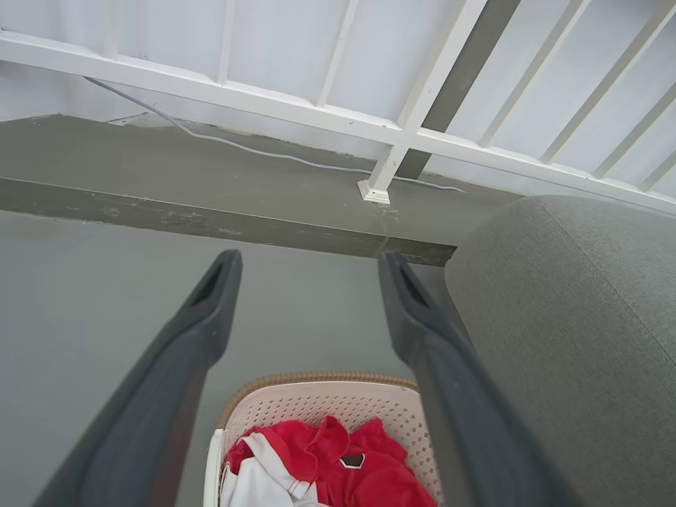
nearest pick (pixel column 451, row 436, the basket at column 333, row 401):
pixel column 451, row 436
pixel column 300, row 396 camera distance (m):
0.429
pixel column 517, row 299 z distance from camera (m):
0.528
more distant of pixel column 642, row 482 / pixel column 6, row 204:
pixel column 6, row 204
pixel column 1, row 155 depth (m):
0.541
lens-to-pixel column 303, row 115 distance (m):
0.672
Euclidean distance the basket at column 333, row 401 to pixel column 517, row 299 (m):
0.302
